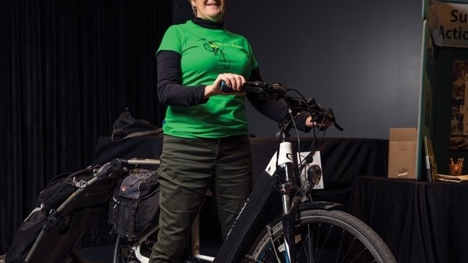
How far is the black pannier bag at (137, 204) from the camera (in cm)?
200.4
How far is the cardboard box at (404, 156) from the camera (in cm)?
261.9
